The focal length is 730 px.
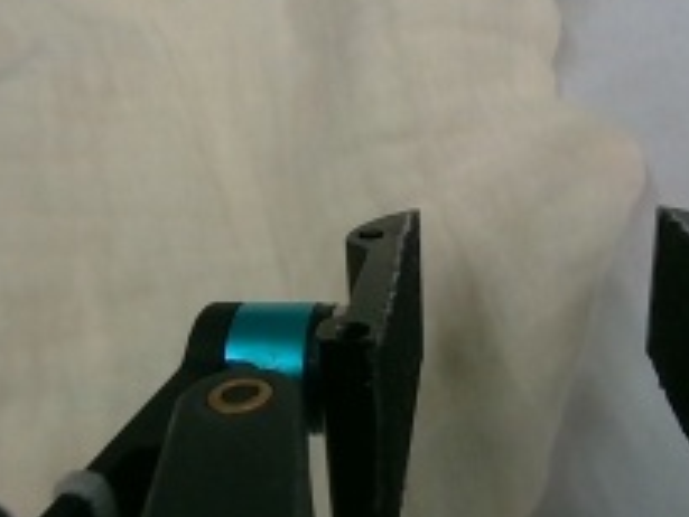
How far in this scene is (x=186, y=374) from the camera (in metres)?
0.079

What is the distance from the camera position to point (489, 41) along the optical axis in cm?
13.6

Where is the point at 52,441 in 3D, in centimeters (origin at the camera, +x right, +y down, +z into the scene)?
(-4.3, 2.8, 11.9)

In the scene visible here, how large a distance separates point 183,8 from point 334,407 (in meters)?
0.129

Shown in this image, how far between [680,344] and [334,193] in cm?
6.6

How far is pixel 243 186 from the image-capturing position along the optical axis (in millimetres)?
142

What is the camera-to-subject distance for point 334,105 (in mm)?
140

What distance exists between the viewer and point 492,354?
102mm

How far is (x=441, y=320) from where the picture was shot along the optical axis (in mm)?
109

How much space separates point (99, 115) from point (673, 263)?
122mm

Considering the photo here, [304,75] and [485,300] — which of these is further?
[304,75]

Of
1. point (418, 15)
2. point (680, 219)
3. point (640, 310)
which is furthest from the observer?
point (418, 15)

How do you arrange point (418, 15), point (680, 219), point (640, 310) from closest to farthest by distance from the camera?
point (680, 219) → point (640, 310) → point (418, 15)

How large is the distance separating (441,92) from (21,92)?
0.093 metres

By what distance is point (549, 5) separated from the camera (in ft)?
0.465

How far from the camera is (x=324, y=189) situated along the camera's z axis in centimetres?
13.2

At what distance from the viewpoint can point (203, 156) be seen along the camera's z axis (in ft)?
0.490

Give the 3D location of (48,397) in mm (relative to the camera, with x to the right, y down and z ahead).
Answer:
(-46, 22, 124)

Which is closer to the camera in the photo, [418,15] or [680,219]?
[680,219]

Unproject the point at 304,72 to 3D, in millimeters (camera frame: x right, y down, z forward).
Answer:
(-8, -38, 152)

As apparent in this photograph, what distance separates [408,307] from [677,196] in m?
0.062

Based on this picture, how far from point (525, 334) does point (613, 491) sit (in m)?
0.029
